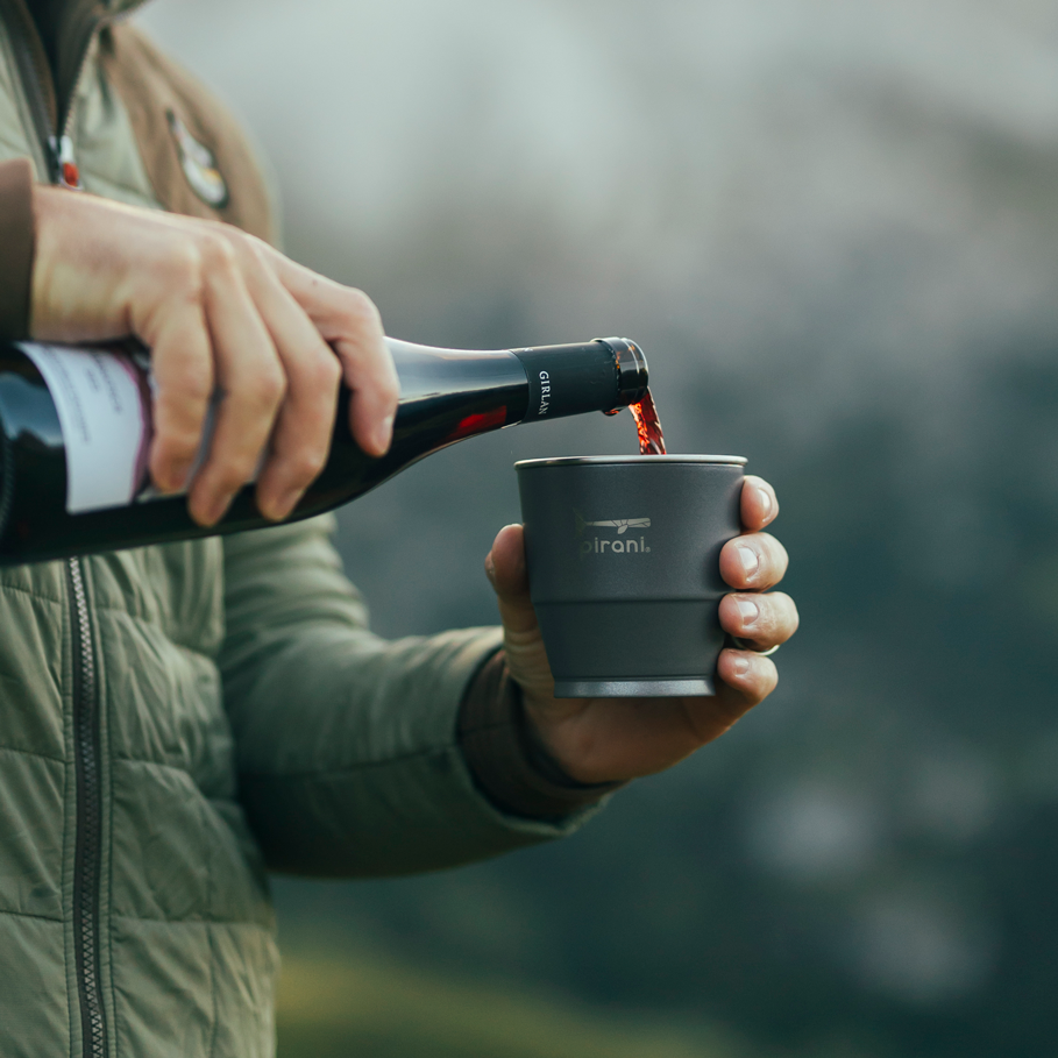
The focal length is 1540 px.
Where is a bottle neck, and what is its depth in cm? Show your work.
Location: (529, 376)
Endpoints: (398, 371), (645, 378)
Size in the image = sqrt((645 - 398)^2 + (378 - 371)^2) = 247 px
True size: about 10.1 cm
Distance = focal length * true size / size in the image = 1540 * 10.1 / 247 = 63.0 cm
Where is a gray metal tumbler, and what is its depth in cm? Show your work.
Location: (629, 569)
Endpoints: (629, 695), (631, 458)
Size in the image = sqrt((631 - 629)^2 + (695 - 458)^2) = 237 px
True size: about 9.2 cm
Distance = focal length * true size / size in the image = 1540 * 9.2 / 237 = 59.8 cm
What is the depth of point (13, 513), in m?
0.496
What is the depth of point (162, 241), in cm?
47.4
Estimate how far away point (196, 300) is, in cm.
47.2
